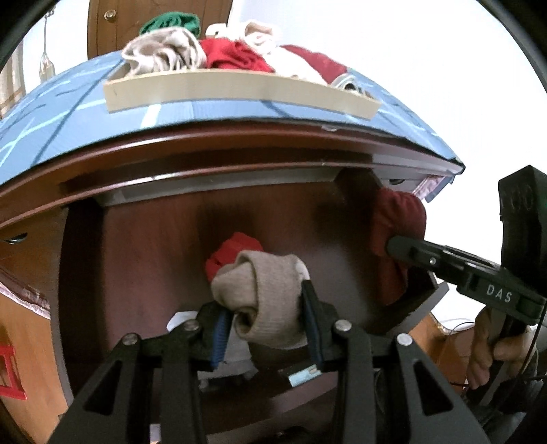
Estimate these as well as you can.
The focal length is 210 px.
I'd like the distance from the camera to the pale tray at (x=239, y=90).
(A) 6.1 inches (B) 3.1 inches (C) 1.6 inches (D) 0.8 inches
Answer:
(A)
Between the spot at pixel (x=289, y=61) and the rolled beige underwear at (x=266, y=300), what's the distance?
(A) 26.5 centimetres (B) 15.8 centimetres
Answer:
(A)
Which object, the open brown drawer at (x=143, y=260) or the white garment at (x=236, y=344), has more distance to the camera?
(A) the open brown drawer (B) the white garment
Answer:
(A)
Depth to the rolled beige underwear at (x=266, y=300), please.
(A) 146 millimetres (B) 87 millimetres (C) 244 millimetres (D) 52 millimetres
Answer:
(B)
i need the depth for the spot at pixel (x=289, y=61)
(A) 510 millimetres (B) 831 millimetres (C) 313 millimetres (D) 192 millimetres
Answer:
(D)
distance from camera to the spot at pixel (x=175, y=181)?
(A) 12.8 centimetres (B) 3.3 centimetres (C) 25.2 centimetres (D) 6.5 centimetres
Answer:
(C)
